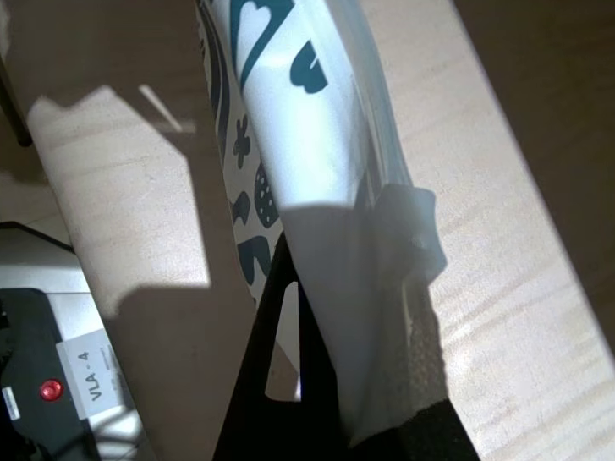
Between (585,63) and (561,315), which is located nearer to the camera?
(561,315)

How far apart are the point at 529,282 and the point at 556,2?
14.9 cm

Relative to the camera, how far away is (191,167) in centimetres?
23.6

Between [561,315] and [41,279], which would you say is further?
[41,279]

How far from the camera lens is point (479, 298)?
10.05 inches

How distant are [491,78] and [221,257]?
16.1 centimetres

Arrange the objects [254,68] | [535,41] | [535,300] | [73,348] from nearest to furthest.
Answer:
[254,68]
[535,300]
[535,41]
[73,348]

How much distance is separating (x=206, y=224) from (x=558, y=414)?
18.3 cm

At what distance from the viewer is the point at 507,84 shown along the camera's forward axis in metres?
0.28

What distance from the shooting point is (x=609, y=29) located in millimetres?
301

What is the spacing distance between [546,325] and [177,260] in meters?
0.17

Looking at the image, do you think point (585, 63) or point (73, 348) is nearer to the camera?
point (585, 63)

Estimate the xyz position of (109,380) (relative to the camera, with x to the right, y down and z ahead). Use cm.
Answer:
(-25.4, 19.1, 67.6)

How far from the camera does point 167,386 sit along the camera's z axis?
0.22 metres

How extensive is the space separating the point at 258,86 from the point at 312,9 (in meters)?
0.02

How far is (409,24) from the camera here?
0.27 meters

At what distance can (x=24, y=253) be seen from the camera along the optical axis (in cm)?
68.8

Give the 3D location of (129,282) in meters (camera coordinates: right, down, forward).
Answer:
(-0.075, 0.022, 0.226)

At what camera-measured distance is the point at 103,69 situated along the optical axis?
0.24 meters

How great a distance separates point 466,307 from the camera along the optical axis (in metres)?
0.25

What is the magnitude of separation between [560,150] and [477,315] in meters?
0.10

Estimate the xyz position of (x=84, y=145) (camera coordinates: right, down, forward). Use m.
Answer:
(-0.096, -0.037, 0.231)

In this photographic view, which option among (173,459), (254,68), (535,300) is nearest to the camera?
(254,68)
